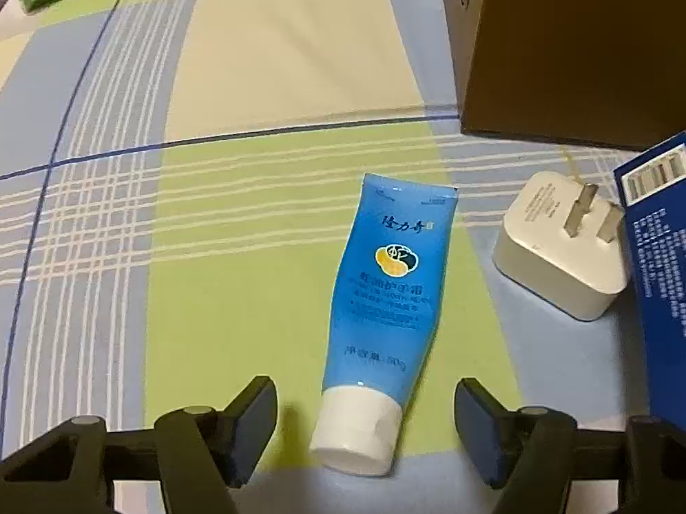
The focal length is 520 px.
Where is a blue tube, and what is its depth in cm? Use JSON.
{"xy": [386, 301], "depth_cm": 20.0}
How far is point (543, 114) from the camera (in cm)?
24.9
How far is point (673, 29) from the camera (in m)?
0.191
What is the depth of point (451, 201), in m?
0.240
